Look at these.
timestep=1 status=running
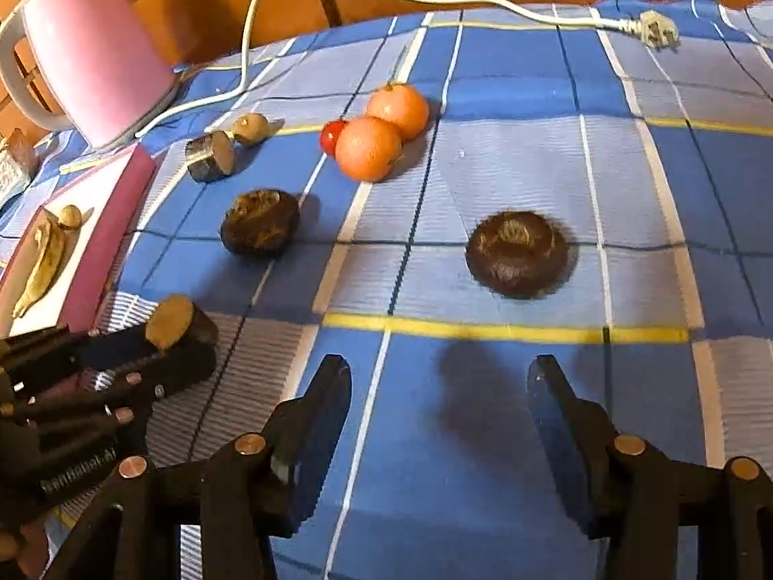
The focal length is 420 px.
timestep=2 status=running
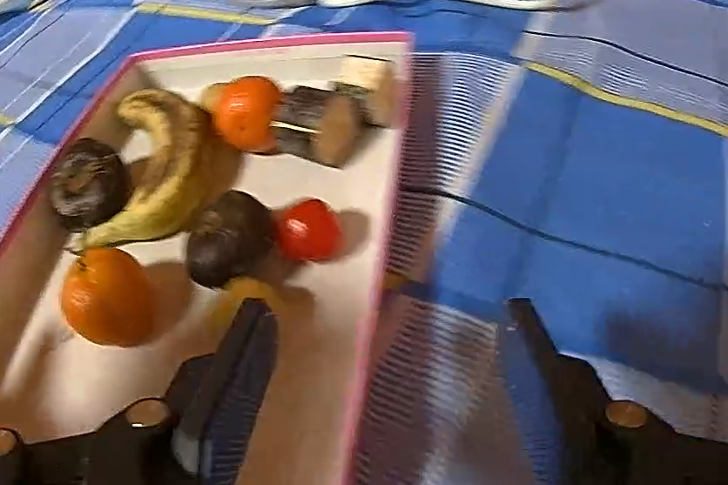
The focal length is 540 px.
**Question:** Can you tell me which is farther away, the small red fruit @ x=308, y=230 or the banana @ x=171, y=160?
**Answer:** The banana is more distant.

